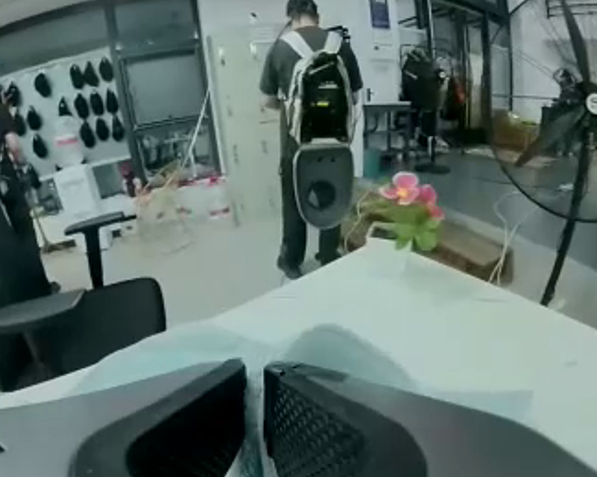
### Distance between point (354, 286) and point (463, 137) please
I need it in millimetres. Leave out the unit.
4901

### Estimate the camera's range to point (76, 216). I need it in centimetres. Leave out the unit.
205.0

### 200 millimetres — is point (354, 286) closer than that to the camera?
No

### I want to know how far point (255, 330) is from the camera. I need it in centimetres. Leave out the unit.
35.2

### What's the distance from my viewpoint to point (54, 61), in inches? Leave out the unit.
75.7

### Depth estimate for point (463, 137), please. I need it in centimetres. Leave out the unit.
418.6

